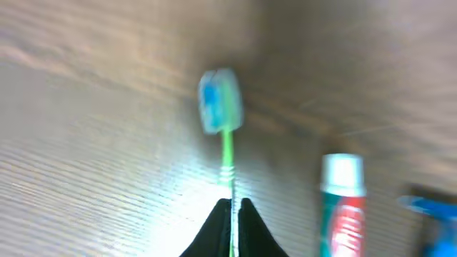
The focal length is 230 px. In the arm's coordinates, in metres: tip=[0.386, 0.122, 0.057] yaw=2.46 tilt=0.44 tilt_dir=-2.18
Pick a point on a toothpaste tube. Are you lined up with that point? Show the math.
Toothpaste tube: at (343, 189)
Going straight down, the gripper lands at: (231, 175)
Offset right in the picture ≈ 0.069 m
Offset up in the picture ≈ -0.004 m
Picture right, in the arm's axes = (cos(yaw), sin(yaw)) = (cos(2.46), sin(2.46)) = (-0.777, 0.630)
Picture up, in the arm's axes = (-sin(yaw), cos(yaw)) = (-0.630, -0.777)
Move = offset right × picture right + offset up × picture up = 0.069 × (-0.777, 0.630) + (-0.004) × (-0.630, -0.777) = (-0.051, 0.047) m
Goal = tip + move = (0.386, 0.122) + (-0.051, 0.047) = (0.335, 0.169) m
Distance to move = √((-0.051)² + 0.047²) = 0.069 m
Lined up (within 0.02 m)? 0.069 ≥ 0.02, so no
